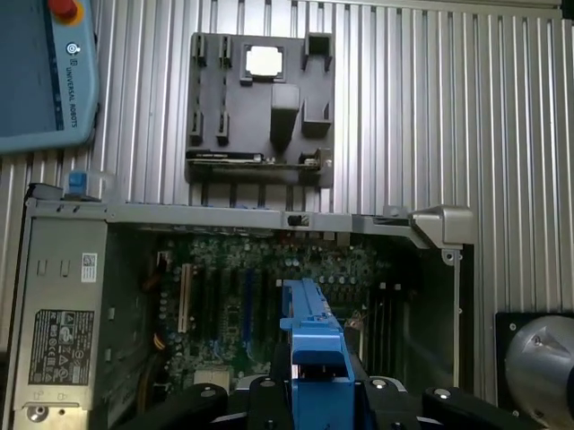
**Between the teach pendant seen at (x=39, y=77) and the spot at pixel (x=340, y=59), what's the distance? Round it. Don't use digits.**
Forty-one centimetres

**Which is at less depth: the spot at pixel (x=220, y=326) or the spot at pixel (x=222, y=224)?**
The spot at pixel (x=222, y=224)

**The teach pendant seen at (x=39, y=77) — depth? Round it. Don't use digits.**
Forty-six centimetres

**More than 27 centimetres between the camera and the spot at pixel (x=369, y=176)?**
Yes

**Can you tell how far the spot at pixel (x=340, y=59) is from the camera? Round it. Don't use digits.**
Fifty-two centimetres

**Check whether the spot at pixel (x=573, y=170) lies at a greater depth than the spot at pixel (x=99, y=215).**
Yes

**For this image, determine the depth of the spot at pixel (x=290, y=87). Round it. Don't use digits.**
Thirty-six centimetres

**Compute the norm of the vector from the spot at pixel (x=369, y=176) to the spot at pixel (x=99, y=215). Round it. Don't use digits.**
Thirty-five centimetres

